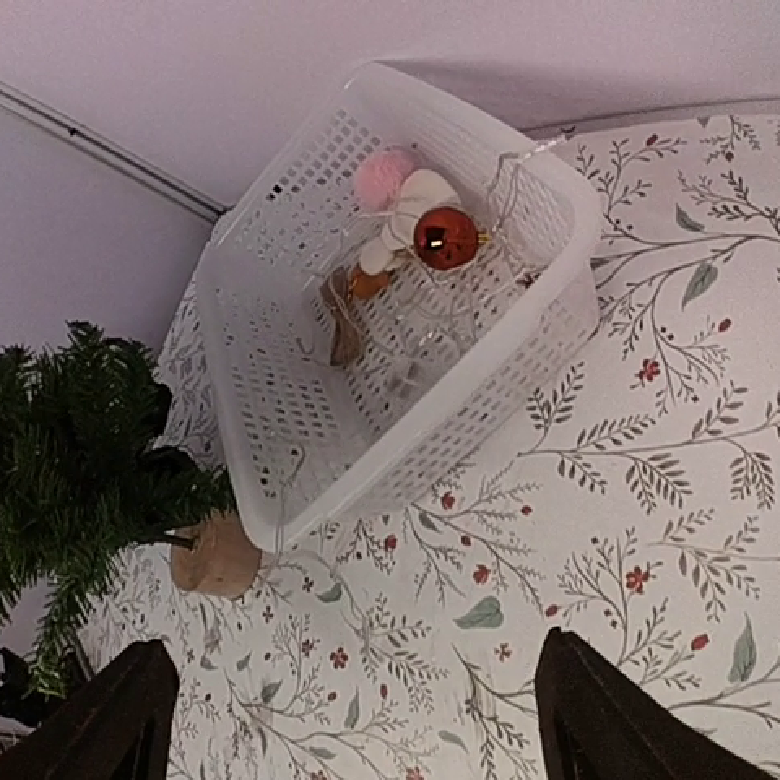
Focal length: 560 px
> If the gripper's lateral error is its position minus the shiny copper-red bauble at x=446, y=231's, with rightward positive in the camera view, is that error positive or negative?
negative
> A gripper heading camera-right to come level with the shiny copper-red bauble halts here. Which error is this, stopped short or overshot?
stopped short
